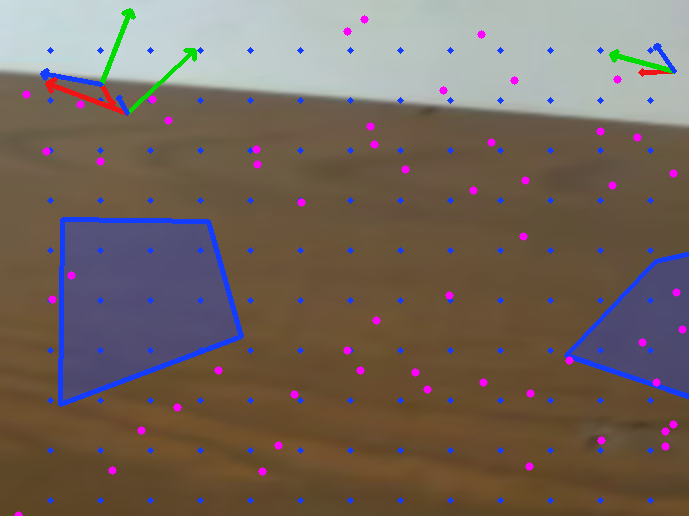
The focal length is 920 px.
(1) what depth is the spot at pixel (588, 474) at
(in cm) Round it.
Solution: 32 cm
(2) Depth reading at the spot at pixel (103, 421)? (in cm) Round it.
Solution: 36 cm
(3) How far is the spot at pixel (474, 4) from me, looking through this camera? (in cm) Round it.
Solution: 57 cm
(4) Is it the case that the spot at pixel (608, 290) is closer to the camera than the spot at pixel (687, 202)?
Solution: yep
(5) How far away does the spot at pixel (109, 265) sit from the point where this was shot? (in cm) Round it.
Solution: 45 cm
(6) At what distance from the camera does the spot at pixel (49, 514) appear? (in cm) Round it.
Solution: 32 cm
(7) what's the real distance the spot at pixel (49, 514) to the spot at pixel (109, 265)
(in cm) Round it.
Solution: 16 cm
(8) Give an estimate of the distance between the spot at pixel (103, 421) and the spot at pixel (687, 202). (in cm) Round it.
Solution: 32 cm
